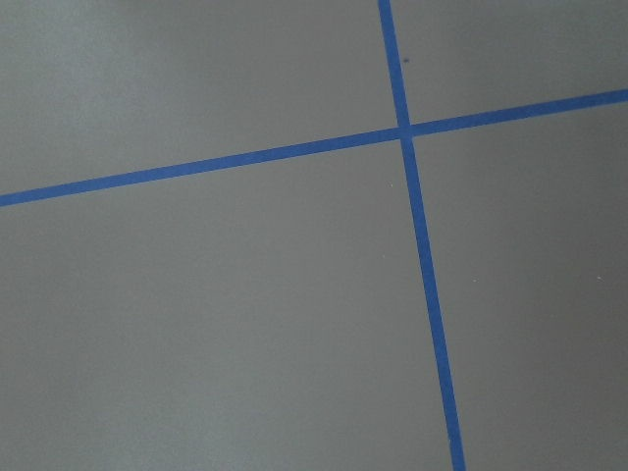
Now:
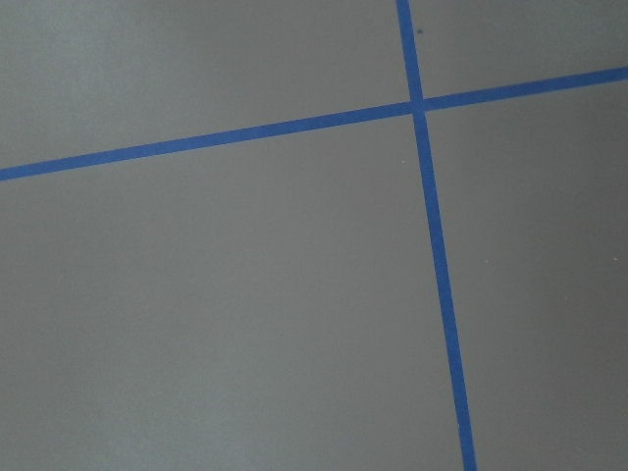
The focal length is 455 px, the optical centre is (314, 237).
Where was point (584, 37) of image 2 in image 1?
[563, 65]
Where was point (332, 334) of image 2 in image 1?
[326, 351]
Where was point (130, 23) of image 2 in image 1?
[129, 54]
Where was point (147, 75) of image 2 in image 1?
[145, 103]
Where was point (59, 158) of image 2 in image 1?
[60, 184]
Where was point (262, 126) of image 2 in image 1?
[256, 151]
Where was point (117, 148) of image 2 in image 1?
[116, 174]
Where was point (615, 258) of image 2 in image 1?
[597, 275]
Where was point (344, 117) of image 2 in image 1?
[335, 142]
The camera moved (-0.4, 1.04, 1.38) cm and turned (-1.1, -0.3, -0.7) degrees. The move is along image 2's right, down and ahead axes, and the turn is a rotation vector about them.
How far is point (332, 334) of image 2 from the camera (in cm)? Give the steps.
In image 1: (326, 351)
Lens distortion: small
Corrected for the turn = (326, 351) rotated by (1.1, 0.3, 0.7) degrees = (327, 342)
Parallax in y = 342 - 334 = 8 px, too small to triangulate
Depth ≈ 37.4 cm
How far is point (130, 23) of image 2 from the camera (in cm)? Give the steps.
In image 1: (129, 54)
Lens distortion: small
Corrected for the turn = (129, 54) rotated by (1.1, 0.3, 0.7) degrees = (133, 42)
Parallax in y = 42 - 23 = 19 px
Pixels from centre = 42 - 237 = -195 px
Depth = (focal length × move down - pixels from centre × move ahead) / parallax = (455 × 1.04 - (-195) × 1.38) / 19 = (473.2 - (-269.1)) / 19 = 742.3 / 19 = 39.1 cm
